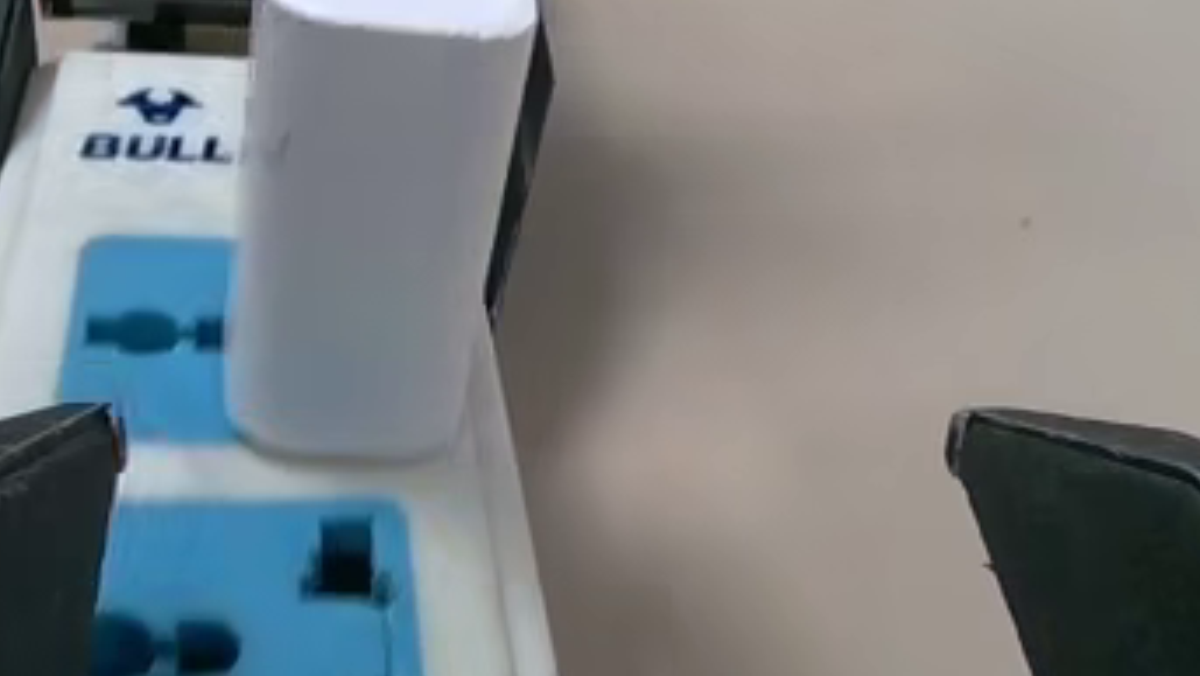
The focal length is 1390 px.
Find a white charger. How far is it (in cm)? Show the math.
Location: (397, 8)
Edge pixels: (246, 146), (504, 166)
Span in the image = √((504 − 246)² + (166 − 146)²) = 259 px
Physical span ≈ 2.2 cm
Distance = focal length × physical span / span in the image = 1390 × 2.2 / 259 = 11.8 cm
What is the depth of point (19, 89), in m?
0.174
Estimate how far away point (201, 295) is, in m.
0.146
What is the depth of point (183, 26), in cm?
21.0
